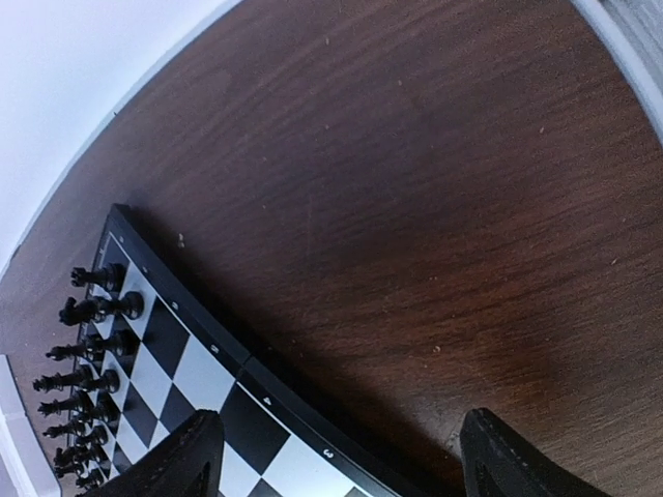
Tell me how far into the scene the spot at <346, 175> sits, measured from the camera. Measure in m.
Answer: 0.137 m
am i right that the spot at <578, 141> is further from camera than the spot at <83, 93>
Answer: No
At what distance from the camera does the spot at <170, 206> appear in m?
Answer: 0.184 m
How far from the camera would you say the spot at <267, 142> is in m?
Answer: 0.155 m
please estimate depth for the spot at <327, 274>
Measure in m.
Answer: 0.138 m
